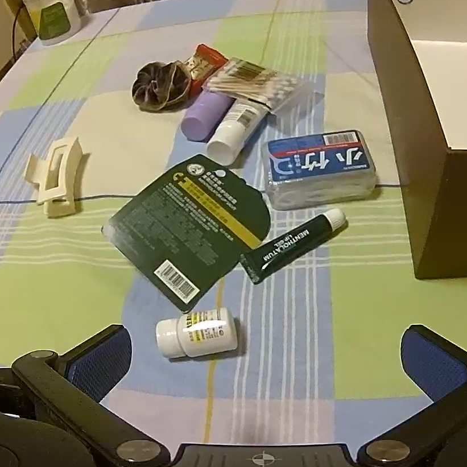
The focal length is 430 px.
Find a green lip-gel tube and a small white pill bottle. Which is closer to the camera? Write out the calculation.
Green lip-gel tube: at (303, 239), depth ≈ 30.1 cm
Small white pill bottle: at (205, 331), depth ≈ 24.9 cm
Depths: 24.9 < 30.1
Closer: small white pill bottle
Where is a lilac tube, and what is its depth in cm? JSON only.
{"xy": [205, 114], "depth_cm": 38.6}
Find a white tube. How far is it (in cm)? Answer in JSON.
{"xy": [234, 131], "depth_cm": 36.4}
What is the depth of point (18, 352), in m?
0.28
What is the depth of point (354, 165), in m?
0.32
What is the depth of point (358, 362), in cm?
25.0
